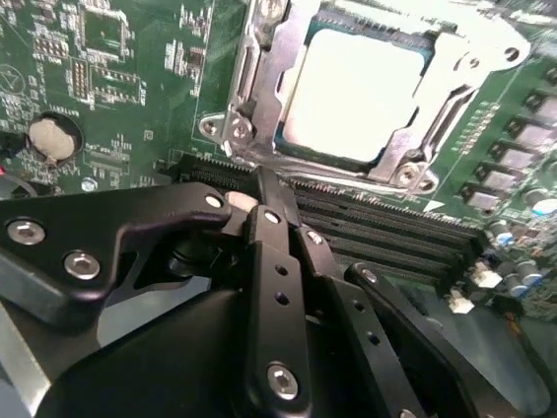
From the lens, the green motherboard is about 152mm away.
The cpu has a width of 44mm.
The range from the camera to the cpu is 139mm.
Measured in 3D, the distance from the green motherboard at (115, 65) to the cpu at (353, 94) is 91mm.
